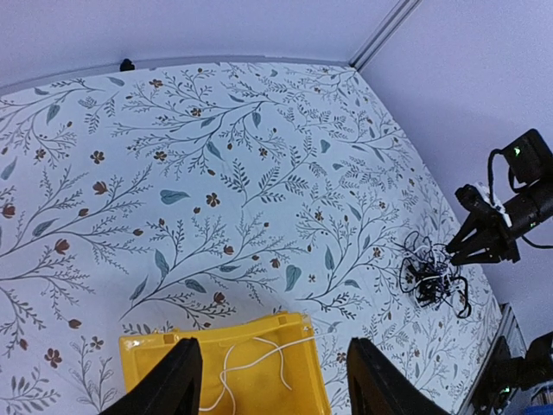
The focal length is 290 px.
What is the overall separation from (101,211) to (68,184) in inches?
1.96

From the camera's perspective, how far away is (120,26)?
316 mm

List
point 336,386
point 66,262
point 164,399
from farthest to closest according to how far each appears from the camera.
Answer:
point 336,386
point 66,262
point 164,399

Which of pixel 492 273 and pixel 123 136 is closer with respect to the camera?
pixel 123 136

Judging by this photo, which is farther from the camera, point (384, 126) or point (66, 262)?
point (384, 126)

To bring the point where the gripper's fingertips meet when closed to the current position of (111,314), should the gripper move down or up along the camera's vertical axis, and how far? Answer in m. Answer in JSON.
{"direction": "down", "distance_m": 0.049}

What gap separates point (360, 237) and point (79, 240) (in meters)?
0.35

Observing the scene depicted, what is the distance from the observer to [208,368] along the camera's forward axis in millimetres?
240

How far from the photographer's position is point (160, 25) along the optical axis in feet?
1.16

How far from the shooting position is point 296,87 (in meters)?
0.50

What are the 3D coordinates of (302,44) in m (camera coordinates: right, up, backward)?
(0.061, 0.332, -0.554)

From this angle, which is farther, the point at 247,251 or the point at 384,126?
the point at 384,126

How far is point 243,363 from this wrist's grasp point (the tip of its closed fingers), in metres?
0.19

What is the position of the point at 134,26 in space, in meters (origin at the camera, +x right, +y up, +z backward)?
(-0.195, 0.247, -0.330)

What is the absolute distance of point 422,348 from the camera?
1.193 ft

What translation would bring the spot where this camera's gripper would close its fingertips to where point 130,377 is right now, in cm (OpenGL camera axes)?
(-9.3, -6.1, -5.9)

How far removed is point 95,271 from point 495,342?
71.6 cm

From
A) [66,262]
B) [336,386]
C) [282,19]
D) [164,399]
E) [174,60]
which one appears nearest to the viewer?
[164,399]

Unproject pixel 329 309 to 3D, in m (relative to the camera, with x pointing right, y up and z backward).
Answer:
(0.066, -0.125, -0.331)

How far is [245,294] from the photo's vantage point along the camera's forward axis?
296mm

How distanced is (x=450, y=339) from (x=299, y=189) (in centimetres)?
36.1

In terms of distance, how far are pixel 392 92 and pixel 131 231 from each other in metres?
0.66

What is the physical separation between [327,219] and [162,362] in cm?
33.5

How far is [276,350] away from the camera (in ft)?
0.91

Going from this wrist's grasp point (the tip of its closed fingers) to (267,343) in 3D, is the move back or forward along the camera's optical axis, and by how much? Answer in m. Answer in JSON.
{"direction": "forward", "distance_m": 0.182}

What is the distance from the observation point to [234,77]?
442 millimetres

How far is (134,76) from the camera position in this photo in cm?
35.6
